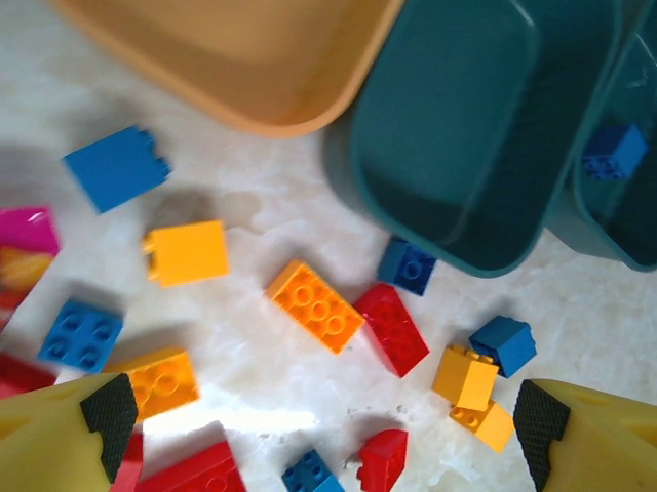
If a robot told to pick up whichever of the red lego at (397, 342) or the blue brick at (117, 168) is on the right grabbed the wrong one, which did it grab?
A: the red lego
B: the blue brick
B

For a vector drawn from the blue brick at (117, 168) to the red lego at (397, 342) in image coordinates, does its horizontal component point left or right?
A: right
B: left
A

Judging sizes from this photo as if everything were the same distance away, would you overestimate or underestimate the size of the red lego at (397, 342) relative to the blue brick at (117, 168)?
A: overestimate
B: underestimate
B

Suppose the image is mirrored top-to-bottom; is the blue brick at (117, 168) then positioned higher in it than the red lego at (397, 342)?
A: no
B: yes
A

